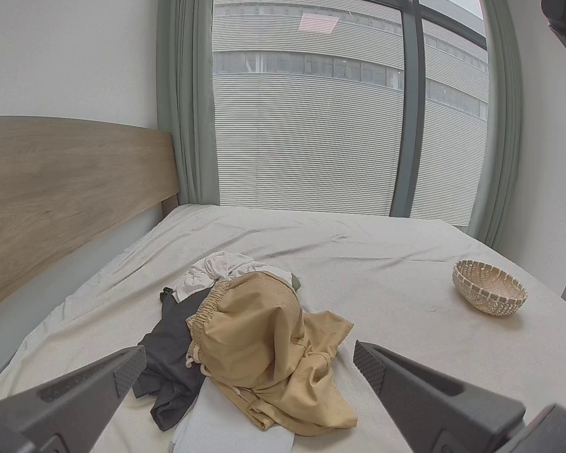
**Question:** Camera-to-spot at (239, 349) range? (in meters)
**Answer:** ~0.28 metres.

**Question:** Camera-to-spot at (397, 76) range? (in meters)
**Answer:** ~1.38 metres.

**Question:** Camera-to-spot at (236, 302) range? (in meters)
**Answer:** ~0.33 metres.

